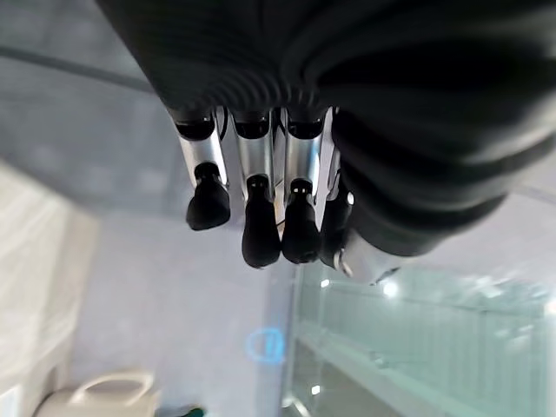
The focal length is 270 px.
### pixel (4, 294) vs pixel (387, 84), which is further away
pixel (4, 294)

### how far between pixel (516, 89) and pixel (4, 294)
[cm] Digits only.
29.5

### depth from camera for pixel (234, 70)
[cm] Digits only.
6.4

